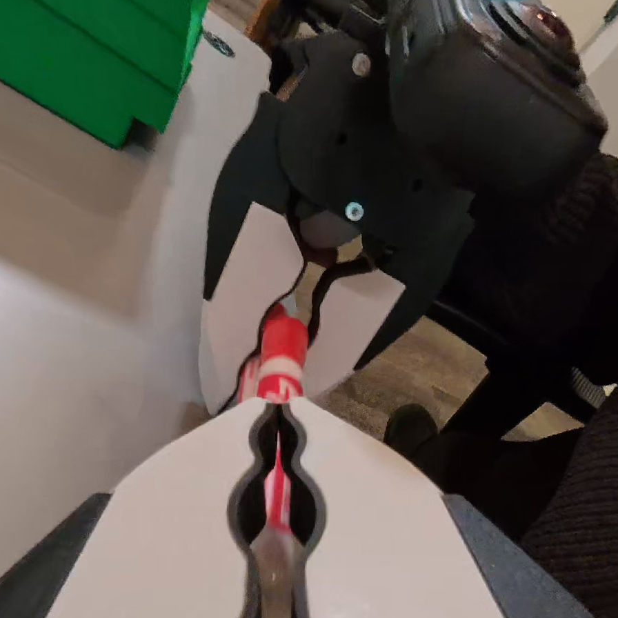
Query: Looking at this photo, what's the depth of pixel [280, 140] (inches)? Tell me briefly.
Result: Close to 7.9 inches.
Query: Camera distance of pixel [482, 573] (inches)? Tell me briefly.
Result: About 2.9 inches from the camera.
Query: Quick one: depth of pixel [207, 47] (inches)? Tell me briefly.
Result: About 23.0 inches.
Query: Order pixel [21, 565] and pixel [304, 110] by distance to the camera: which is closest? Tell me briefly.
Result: The closer one is pixel [21, 565].
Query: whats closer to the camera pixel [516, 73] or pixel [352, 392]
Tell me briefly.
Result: Going with pixel [516, 73].
